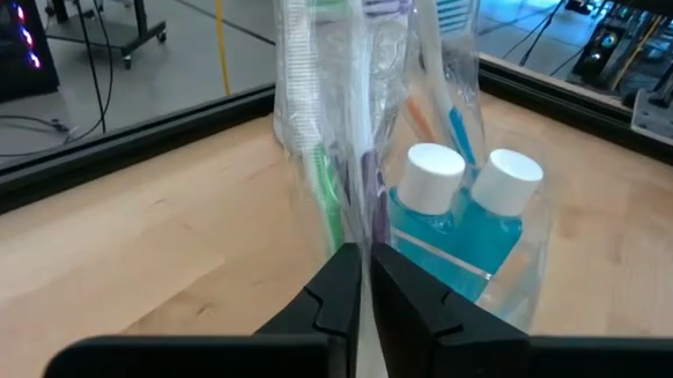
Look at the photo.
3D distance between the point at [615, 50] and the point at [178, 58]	141.8 inches
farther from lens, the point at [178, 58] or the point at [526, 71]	The point at [178, 58]
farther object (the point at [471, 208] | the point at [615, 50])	The point at [615, 50]
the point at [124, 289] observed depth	7.2 inches
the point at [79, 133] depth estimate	66.4 inches
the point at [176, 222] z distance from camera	8.8 inches
